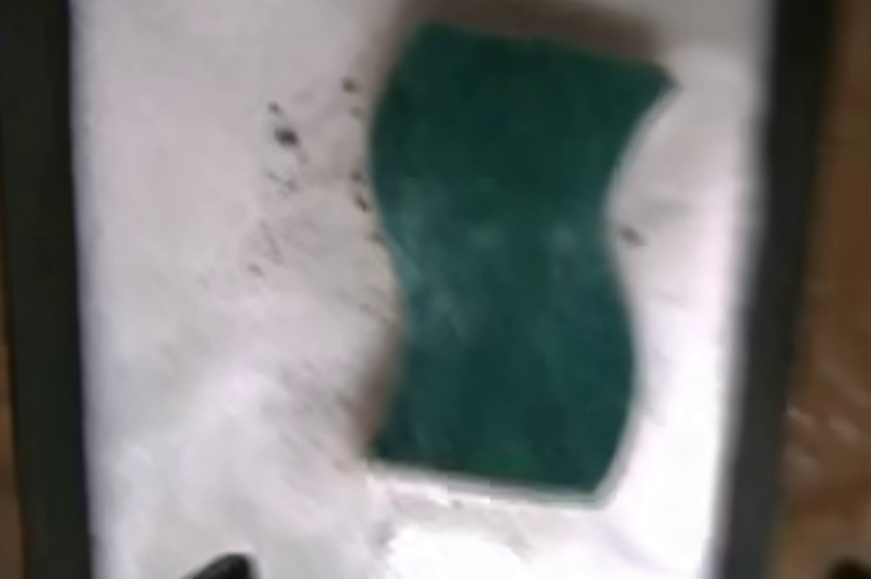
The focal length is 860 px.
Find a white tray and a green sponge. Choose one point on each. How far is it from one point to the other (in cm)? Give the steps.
White tray: at (218, 355), depth ≈ 22.2 cm
Green sponge: at (509, 260), depth ≈ 21.4 cm
Offset across the image ≈ 7.9 cm
Depth offset = 22.2 - 21.4 = 0.8 cm
Straight-line distance = √(offset across the image² + depth offset²) = √(7.9² + 0.8²) = 7.9 cm
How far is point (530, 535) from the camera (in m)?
0.243
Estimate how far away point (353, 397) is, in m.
0.229
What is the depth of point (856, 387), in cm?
26.4
